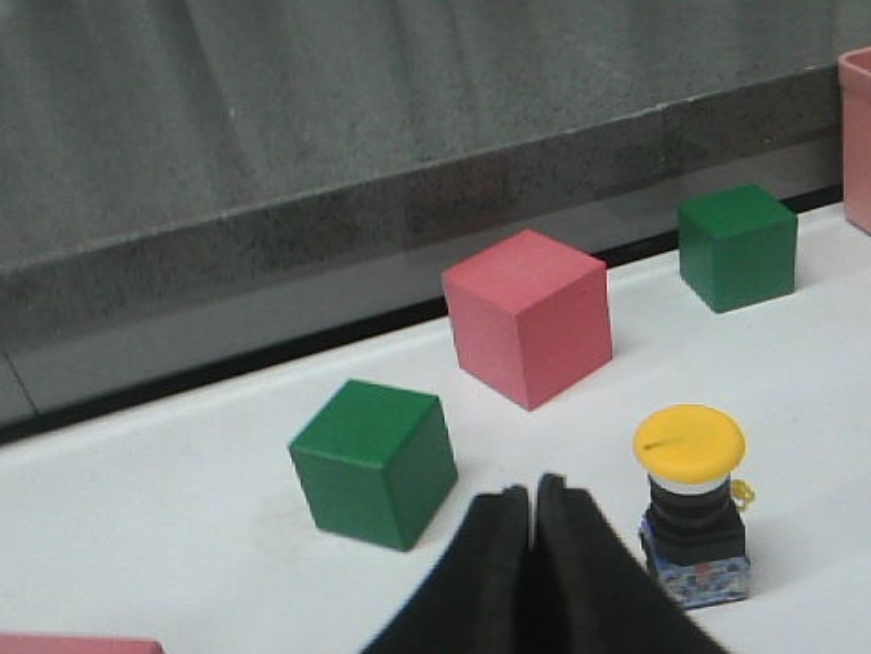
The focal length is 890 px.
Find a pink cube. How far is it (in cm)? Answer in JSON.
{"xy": [525, 299], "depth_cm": 42.5}
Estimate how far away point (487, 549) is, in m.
0.102
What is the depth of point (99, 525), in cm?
42.0
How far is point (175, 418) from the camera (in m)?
0.482
